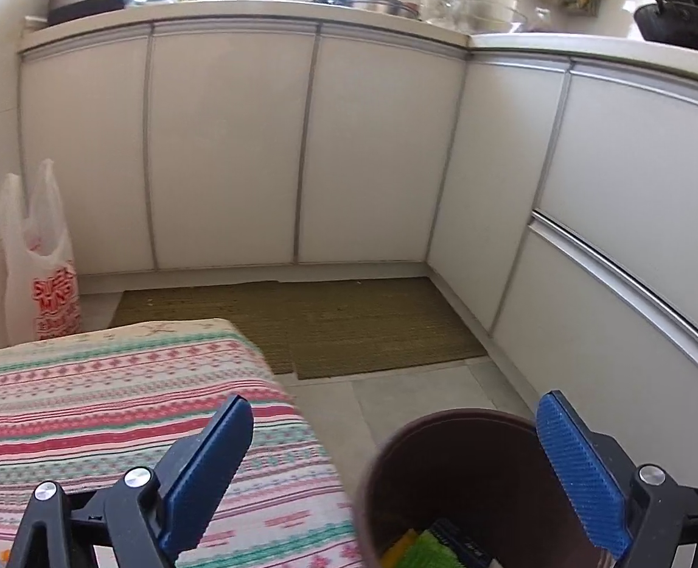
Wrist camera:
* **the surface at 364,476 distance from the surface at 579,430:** 10.8 inches
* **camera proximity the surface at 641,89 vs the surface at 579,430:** the surface at 579,430
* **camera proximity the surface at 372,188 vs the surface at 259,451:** the surface at 259,451
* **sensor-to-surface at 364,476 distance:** 12.2 inches
